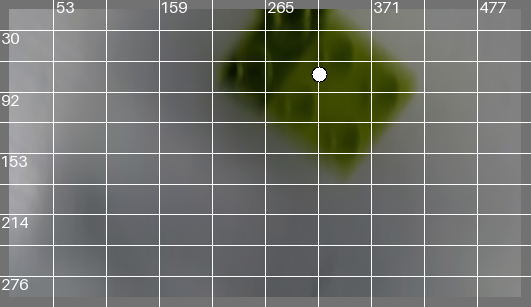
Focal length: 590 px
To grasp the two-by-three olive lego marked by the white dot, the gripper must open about 2.9 centimeters.
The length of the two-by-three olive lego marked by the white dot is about 4.3 centimeters.
